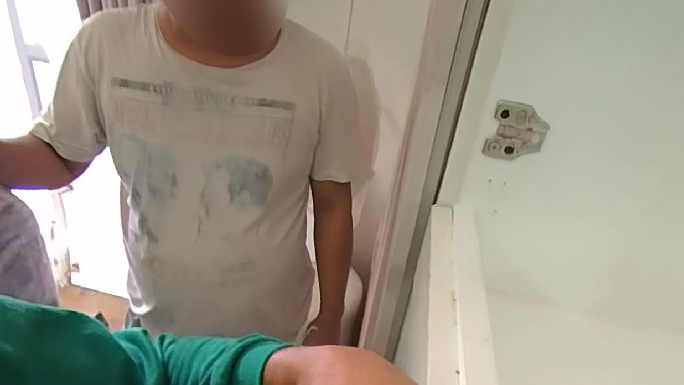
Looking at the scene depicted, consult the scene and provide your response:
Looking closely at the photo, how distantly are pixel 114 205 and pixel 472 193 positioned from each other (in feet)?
6.198

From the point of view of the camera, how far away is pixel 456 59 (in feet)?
1.358

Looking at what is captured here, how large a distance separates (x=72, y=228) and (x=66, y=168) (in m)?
1.503

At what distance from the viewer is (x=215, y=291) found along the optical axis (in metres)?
0.718

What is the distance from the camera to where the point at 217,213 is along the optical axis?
69.6cm

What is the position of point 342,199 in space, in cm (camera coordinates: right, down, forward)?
(0.2, 1.4, 82.3)

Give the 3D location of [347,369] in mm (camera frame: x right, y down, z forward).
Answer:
(3, 82, 202)

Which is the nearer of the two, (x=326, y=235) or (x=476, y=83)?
(x=476, y=83)

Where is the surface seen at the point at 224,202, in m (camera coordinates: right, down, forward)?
(-0.188, 0.016, 0.701)

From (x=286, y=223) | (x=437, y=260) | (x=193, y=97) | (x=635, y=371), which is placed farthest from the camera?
(x=286, y=223)

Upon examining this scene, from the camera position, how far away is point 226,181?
0.699 meters

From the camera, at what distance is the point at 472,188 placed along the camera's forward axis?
441mm

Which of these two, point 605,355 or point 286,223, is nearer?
point 605,355

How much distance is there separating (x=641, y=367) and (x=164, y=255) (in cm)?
64.4

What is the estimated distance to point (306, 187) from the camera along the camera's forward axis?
79.2cm

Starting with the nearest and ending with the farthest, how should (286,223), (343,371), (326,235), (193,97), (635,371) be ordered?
(343,371) < (635,371) < (193,97) < (286,223) < (326,235)

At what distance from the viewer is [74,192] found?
189.5 centimetres

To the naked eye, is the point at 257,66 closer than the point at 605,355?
No

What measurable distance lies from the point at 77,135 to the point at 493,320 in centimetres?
68.2

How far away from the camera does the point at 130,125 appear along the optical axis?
0.676 m

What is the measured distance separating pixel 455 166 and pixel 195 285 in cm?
47.9

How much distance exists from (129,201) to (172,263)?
15.7 centimetres

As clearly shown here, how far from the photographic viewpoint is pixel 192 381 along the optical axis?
1.005 feet
